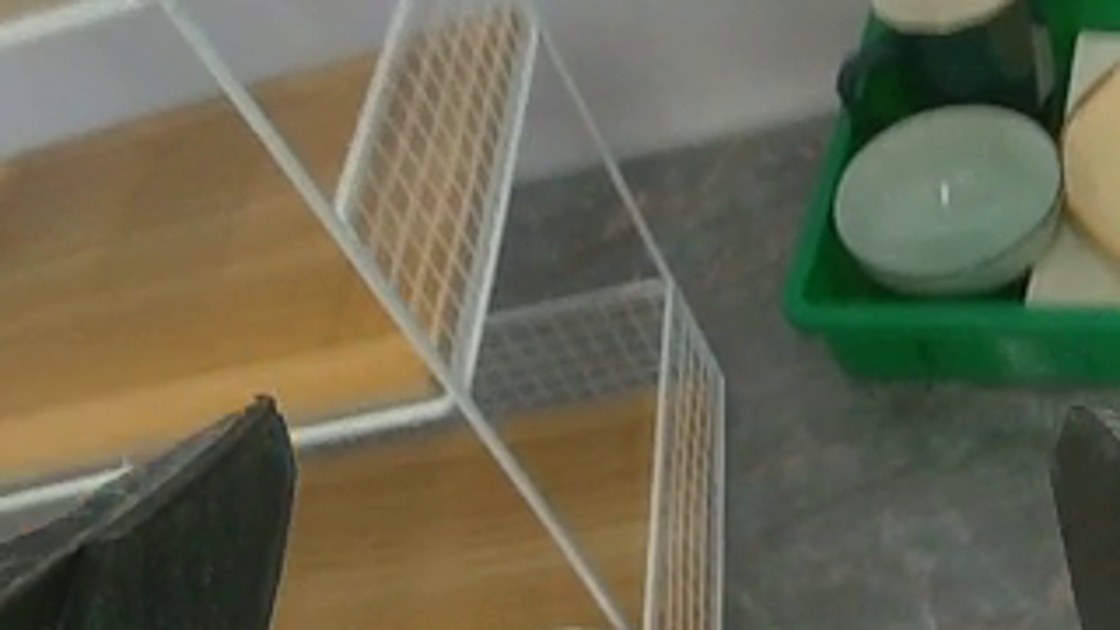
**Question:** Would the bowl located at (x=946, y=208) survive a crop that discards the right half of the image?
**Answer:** no

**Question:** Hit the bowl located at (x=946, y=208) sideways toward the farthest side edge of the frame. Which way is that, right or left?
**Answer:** left

